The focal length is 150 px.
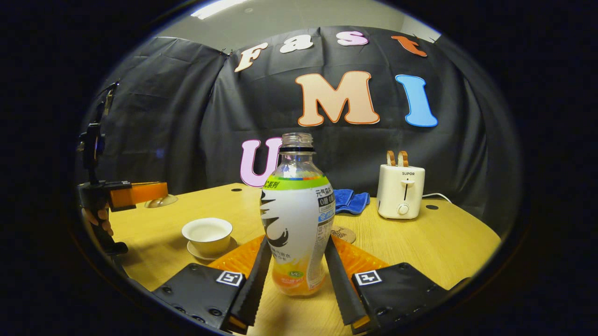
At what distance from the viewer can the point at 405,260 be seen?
17.9 cm

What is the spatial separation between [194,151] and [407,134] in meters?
1.295

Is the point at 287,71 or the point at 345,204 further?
the point at 287,71

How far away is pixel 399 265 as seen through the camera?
0.060m

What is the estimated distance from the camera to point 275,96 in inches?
31.73

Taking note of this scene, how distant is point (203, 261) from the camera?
0.562 ft

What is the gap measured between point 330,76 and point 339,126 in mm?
351

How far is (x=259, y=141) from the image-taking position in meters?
0.886

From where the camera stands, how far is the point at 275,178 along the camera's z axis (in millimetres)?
105

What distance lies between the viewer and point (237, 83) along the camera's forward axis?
91.0cm

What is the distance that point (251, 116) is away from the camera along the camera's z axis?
89.6cm

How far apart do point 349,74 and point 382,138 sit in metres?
0.439

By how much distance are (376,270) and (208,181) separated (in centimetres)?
111.7

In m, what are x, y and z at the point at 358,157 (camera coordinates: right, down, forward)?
(0.276, -0.079, 0.670)

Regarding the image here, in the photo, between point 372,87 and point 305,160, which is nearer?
point 305,160

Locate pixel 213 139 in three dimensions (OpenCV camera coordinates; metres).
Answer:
(-0.626, -0.266, 0.930)

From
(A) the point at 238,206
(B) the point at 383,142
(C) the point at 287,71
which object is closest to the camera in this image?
(A) the point at 238,206

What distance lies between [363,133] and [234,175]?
33.41 inches

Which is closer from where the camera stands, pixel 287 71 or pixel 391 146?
pixel 391 146

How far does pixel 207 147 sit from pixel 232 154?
210mm

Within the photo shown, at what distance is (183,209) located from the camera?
390 mm

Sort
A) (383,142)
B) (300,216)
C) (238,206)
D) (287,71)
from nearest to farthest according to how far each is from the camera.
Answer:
(300,216) → (238,206) → (383,142) → (287,71)

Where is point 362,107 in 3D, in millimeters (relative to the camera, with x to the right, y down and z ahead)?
(309, -360, 625)
